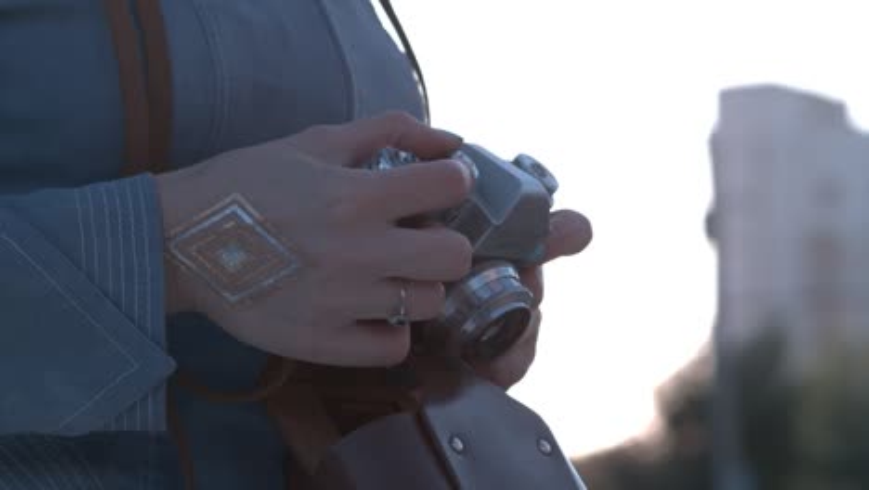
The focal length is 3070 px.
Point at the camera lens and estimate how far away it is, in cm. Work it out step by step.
Position in the image: (483, 312)
Edge pixels: (448, 349), (517, 271)
Size in the image = √((517 - 448)² + (349 - 271)²) = 104 px
Physical size ≈ 4.8 cm
Depth = focal length · physical size / size in the image = 3070 · 4.8 / 104 = 141.7 cm
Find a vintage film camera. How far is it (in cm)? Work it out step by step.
Position in the image: (494, 251)
Edge pixels: (474, 359), (500, 158)
Size in the image = √((500 - 474)² + (359 - 158)²) = 203 px
Physical size ≈ 9.4 cm
Depth = focal length · physical size / size in the image = 3070 · 9.4 / 203 = 142.2 cm
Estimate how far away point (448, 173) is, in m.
1.349
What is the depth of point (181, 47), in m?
1.395
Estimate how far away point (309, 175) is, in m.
1.327
